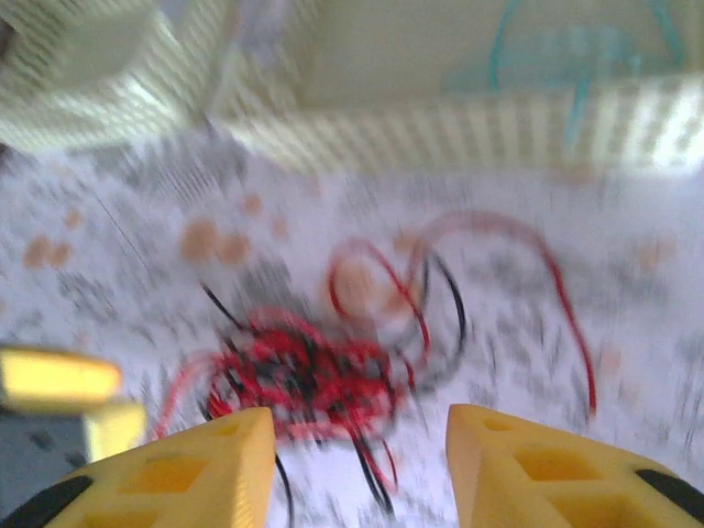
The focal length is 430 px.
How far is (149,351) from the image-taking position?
0.345 meters

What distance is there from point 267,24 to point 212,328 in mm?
229

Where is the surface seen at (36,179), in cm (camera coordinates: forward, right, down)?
(48.5, -36.4, -9.6)

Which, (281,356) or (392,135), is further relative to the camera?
(281,356)

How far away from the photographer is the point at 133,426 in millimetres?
207

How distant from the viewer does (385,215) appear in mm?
302

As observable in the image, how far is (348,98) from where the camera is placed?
1.127 ft

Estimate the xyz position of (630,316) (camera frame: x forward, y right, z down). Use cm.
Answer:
(22.7, 14.7, 2.8)

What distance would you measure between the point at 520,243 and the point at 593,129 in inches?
2.96

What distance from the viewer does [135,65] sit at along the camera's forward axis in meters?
0.327

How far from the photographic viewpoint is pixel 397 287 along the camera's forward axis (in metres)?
0.282

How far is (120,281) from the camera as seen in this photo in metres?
0.383

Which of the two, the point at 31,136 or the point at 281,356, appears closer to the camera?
the point at 281,356

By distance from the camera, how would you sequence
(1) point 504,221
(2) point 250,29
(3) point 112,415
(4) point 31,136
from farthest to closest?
(4) point 31,136 → (2) point 250,29 → (1) point 504,221 → (3) point 112,415

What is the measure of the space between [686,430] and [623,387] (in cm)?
3.1

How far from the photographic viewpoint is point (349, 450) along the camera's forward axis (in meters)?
0.261

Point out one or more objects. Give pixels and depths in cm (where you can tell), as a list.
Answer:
- teal cable [571,65]
- knot [308,374]: 27.2 cm

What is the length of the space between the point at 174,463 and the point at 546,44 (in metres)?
0.328
